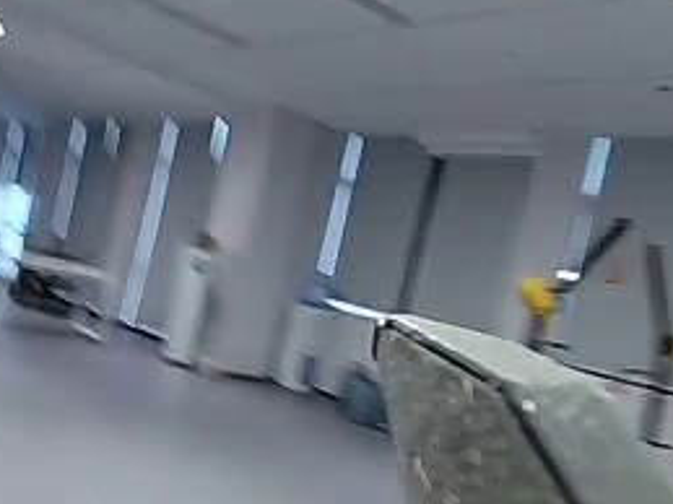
How far is the surface at <489, 375> from where the picture was taken? Give it in cm.
Answer:
7.6
What is the distance between the camera and the surface at <575, 414>? Give it in cm.
Answer:
7.2
How far from the surface at <575, 414> is the surface at <656, 484>? Give it in cm.
Answer:
0.8
distance camera the surface at <419, 326>
Give it in cm.
Answer:
9.0
3 centimeters: is the surface at <656, 484> farther than that from the camera?
Answer:
Yes.
Give me the direct distance from the surface at <489, 375> to the surface at <533, 416>. Give it in cm.
Answer:
0.6
Along the viewing direction, how far away is the surface at <533, 416>? Give it in cm.
Answer:
7.1
